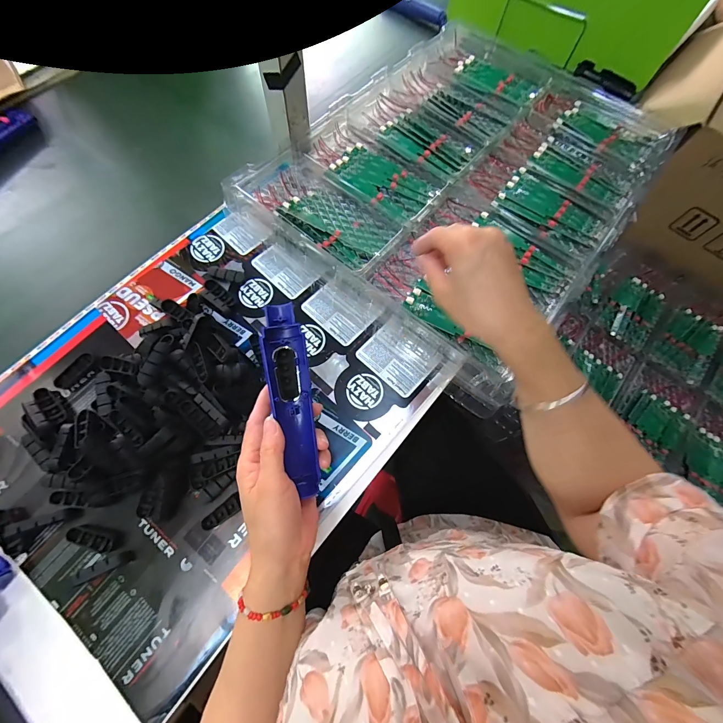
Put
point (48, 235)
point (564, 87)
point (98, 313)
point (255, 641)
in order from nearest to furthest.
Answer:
point (255, 641) → point (98, 313) → point (48, 235) → point (564, 87)

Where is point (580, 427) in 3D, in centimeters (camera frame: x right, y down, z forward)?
(18.1, 5.5, 27.2)

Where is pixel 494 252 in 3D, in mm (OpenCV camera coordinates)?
(104, -85, 259)

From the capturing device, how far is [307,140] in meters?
0.474

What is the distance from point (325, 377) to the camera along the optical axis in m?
0.393

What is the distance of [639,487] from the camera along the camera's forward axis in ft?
0.867

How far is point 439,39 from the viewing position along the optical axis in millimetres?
588

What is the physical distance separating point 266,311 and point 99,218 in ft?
1.514

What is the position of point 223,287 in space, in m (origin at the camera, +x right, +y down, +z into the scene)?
(-0.179, -0.097, 0.427)

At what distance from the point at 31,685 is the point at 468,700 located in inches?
15.40

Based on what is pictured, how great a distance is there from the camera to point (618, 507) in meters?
0.257

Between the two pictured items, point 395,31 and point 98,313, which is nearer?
point 98,313

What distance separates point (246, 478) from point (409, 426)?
0.610ft

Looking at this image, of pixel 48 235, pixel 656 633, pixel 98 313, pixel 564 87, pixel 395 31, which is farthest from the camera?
pixel 395 31

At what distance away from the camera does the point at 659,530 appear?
227 mm

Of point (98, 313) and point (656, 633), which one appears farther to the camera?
point (98, 313)

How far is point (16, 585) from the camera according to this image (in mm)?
317

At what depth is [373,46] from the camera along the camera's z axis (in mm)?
769

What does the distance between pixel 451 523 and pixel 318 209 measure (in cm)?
44.7

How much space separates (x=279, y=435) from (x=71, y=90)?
73.8cm

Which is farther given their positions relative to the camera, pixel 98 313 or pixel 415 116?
pixel 415 116

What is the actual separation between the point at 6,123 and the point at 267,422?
64.9 cm

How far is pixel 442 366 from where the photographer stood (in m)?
0.387
